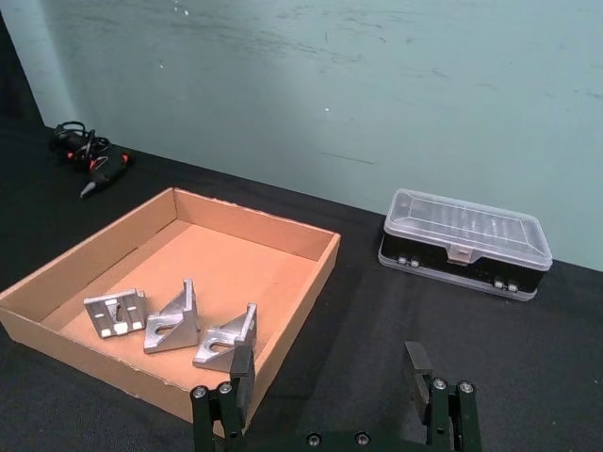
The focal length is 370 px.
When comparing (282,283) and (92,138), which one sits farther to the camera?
(92,138)

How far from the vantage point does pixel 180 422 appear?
0.778 ft

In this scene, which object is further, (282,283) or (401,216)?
(401,216)

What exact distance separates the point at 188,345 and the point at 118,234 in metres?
0.142

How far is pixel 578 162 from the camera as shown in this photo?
586 millimetres

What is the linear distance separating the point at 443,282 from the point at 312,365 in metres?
0.170

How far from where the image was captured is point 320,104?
2.353ft

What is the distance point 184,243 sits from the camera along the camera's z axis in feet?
1.290

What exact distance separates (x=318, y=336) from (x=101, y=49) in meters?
0.912

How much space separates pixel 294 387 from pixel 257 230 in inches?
6.96

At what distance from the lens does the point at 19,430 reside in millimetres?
226

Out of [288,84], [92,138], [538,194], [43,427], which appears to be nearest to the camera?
[43,427]

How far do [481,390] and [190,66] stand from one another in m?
0.796

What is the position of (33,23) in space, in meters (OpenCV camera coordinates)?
(-0.647, -0.494, 0.892)

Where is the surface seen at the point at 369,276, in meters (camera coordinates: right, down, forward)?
(0.069, 0.050, 0.373)

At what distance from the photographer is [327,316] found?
1.063ft

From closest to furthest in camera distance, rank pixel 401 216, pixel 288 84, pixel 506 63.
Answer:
pixel 401 216 → pixel 506 63 → pixel 288 84

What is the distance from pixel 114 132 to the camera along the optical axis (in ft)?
3.273

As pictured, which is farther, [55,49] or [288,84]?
[55,49]

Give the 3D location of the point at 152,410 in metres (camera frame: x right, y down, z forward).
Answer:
(-0.098, 0.121, 0.242)

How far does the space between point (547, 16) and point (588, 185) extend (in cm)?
26.9

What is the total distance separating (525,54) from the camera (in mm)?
548

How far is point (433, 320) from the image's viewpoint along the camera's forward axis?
0.329m
